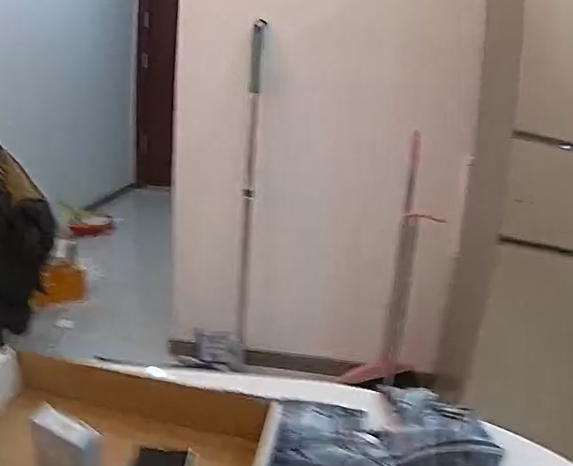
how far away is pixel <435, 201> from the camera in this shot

I'd say 1.66 metres.

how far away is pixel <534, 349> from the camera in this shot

I'd say 1.25 metres.

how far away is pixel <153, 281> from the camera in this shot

I'd say 2.62 metres.

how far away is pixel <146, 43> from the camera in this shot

I'd say 4.26 metres.

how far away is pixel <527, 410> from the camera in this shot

I'd say 1.30 metres.

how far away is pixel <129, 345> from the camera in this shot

I'd say 1.97 metres.

